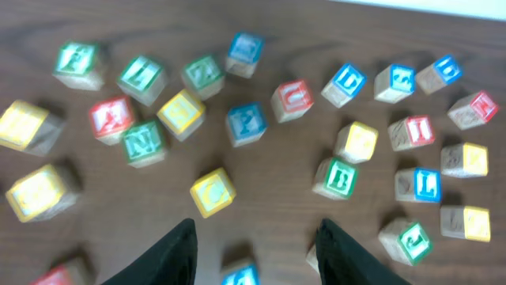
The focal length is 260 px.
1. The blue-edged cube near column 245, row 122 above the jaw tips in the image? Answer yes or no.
yes
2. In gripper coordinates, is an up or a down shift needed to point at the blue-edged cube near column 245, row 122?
down
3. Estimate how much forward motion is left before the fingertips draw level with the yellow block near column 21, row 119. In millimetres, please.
about 133 millimetres
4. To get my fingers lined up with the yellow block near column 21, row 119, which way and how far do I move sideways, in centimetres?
left 20 centimetres
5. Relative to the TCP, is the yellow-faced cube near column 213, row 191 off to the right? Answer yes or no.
no
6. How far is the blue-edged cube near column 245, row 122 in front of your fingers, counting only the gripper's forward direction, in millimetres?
about 163 millimetres
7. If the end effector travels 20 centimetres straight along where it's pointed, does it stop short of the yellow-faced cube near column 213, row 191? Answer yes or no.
no
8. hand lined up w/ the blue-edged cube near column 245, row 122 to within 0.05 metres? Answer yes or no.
yes
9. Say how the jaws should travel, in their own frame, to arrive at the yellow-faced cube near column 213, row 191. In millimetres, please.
left 36 millimetres; down 69 millimetres; forward 118 millimetres
